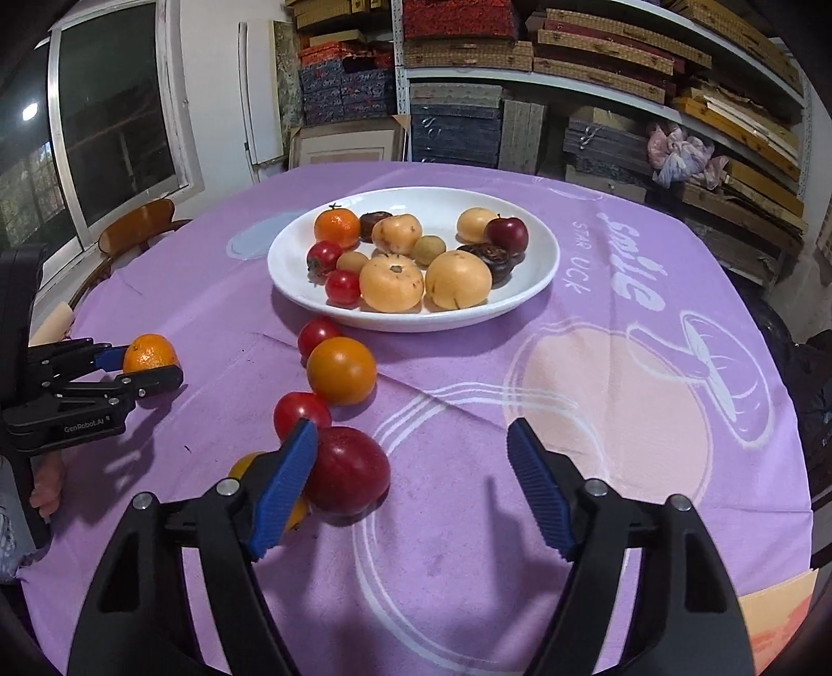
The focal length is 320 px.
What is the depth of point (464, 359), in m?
0.202
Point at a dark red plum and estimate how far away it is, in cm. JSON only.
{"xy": [346, 470], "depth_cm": 11.7}
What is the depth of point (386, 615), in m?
0.098
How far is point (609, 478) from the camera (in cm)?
13.4
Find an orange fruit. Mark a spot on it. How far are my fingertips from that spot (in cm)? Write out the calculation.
Where the fingertips would meet: pixel (413, 430), depth ~ 12.9 cm
Orange fruit: pixel (341, 369), depth ~ 15.9 cm
Forward = object depth - fingertip depth = 15.9 - 12.9 = 3.0 cm
Right of the fingertips ~ -3.6 cm
Down from the fingertips ~ -2.3 cm
Straight-line distance = sqrt(forward**2 + right**2 + down**2) = sqrt(3.0**2 + (-3.6)**2 + (-2.3)**2) = 5.2 cm
